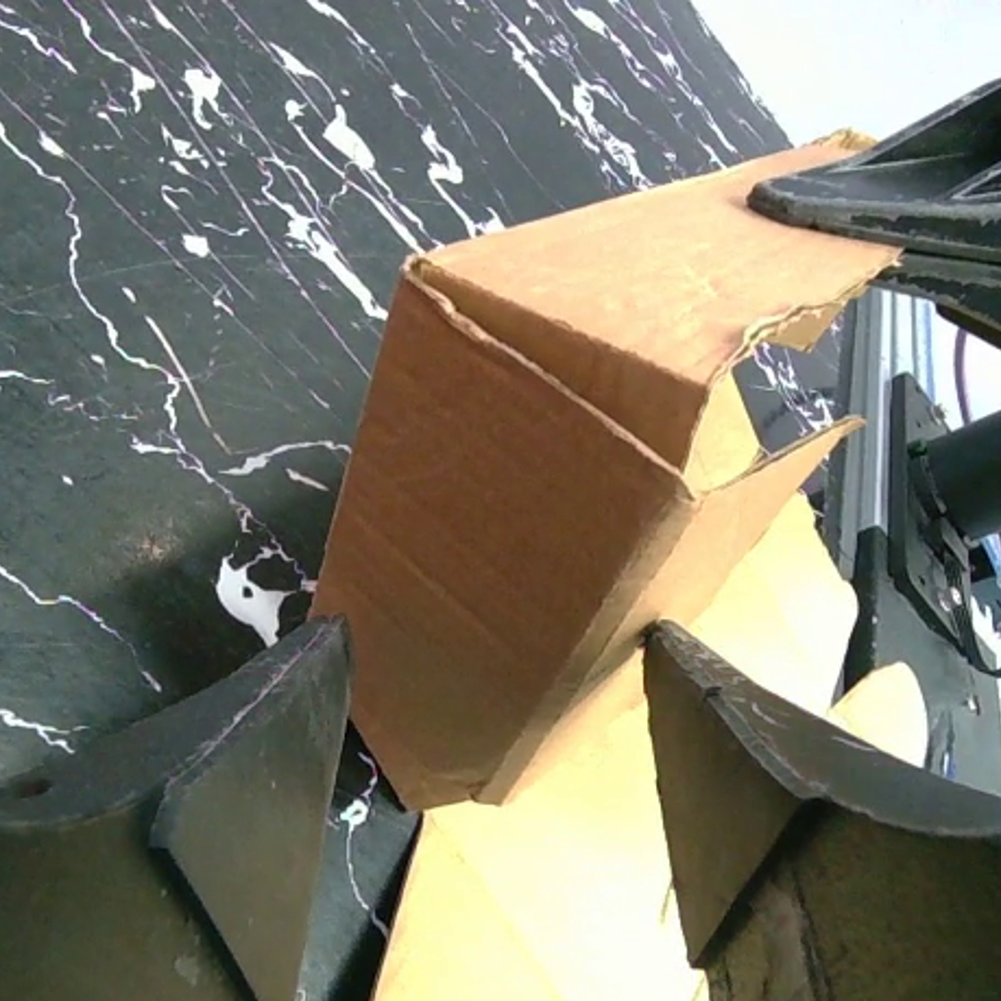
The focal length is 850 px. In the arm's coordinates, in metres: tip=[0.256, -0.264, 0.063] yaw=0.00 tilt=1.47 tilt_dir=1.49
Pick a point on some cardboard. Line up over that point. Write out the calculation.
Cardboard: at (559, 480)
Going straight down, the gripper lands at: (491, 641)
Gap right in the picture ≈ -0.019 m, ignoring height (the point only appears right of the landing spot because of the viewpoint)
Gap up in the picture ≈ 0.005 m
Picture right, in the arm's axes = (cos(yaw), sin(yaw)) = (cos(0.00), sin(0.00)) = (1.000, 0.000)
Picture up, in the arm's axes = (-sin(yaw), cos(yaw)) = (0.000, 1.000)
Move = gap right × picture right + gap up × picture up = -0.019 × (1.000, 0.000) + 0.005 × (0.000, 1.000) = (-0.019, 0.005) m
Goal = tip + move = (0.256, -0.264) + (-0.019, 0.005) = (0.237, -0.259) m
Distance to move = √((-0.019)² + 0.005²) = 0.01965 m
Lined up before the move (within 0.02 m)? 0.01965 < 0.02, so yes
